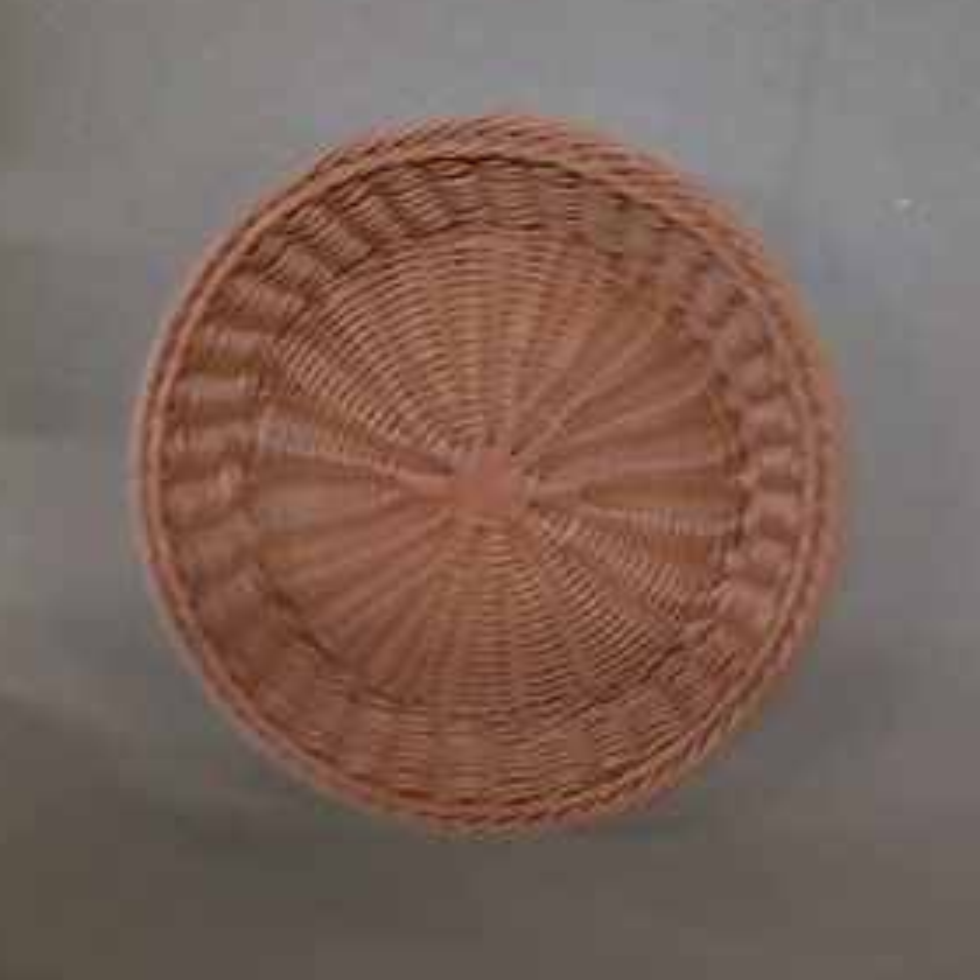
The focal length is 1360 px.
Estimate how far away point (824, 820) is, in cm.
64.5
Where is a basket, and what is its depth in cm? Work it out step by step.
Pixel: (488, 432)
Opposite edges: (488, 117), (488, 831)
Span in pixels = 831 - 117 = 714 px
Actual span ~ 29.1 cm
Distance = focal length * actual span / span in pixels = 1360 * 29.1 / 714 = 55.4 cm
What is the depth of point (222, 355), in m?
0.567
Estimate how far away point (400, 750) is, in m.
0.609
